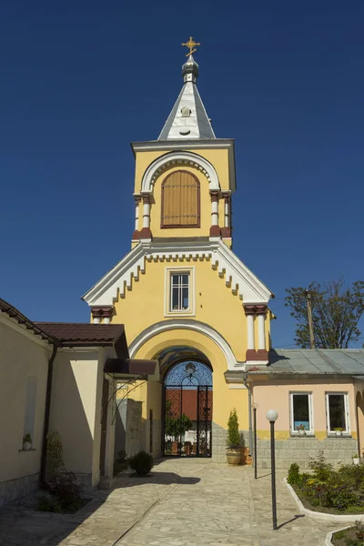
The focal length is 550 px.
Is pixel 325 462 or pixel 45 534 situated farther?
pixel 325 462

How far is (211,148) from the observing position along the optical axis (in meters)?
25.3

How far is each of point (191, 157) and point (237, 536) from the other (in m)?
18.7

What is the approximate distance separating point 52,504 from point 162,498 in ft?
9.20

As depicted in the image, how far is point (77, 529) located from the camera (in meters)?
9.30

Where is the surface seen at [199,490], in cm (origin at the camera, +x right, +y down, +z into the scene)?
(44, 542, 1375)

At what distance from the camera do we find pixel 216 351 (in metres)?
21.9

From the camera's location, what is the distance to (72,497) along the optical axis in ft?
37.6

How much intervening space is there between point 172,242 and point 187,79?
11.3 meters

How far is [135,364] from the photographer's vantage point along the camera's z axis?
1468 centimetres

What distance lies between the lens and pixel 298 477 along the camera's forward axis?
566 inches

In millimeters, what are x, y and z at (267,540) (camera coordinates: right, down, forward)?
(1358, 4276, 8828)

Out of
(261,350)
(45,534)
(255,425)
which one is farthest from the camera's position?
(261,350)

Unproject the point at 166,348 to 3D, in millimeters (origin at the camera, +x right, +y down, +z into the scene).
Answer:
(-649, 3062, 22562)

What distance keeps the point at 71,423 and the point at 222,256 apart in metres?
11.3

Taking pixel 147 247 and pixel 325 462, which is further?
pixel 147 247

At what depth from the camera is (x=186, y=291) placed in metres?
23.1

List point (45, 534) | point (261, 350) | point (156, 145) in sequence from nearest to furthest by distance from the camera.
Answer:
point (45, 534)
point (261, 350)
point (156, 145)

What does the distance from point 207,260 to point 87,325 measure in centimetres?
916

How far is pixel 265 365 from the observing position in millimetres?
21031

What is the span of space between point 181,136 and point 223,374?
11.6 metres

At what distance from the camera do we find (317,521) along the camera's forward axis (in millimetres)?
10211

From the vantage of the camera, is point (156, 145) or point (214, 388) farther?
point (156, 145)
